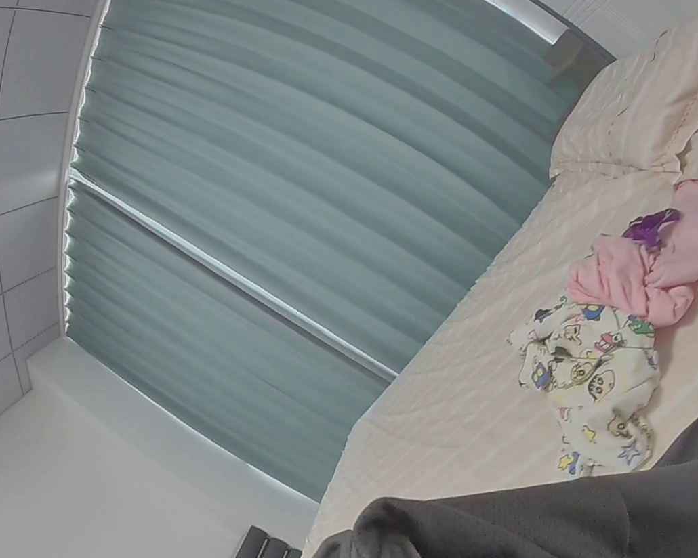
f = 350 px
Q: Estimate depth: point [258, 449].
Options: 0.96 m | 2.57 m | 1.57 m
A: 2.57 m
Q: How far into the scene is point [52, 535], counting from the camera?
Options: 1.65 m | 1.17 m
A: 1.65 m
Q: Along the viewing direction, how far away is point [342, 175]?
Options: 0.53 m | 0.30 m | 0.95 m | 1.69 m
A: 1.69 m
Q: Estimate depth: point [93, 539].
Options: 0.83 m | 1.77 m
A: 1.77 m
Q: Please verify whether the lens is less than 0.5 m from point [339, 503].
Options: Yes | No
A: No
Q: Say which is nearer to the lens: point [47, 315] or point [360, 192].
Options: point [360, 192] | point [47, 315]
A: point [360, 192]
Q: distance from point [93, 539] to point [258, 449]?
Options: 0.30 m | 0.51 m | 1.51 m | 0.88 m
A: 1.51 m
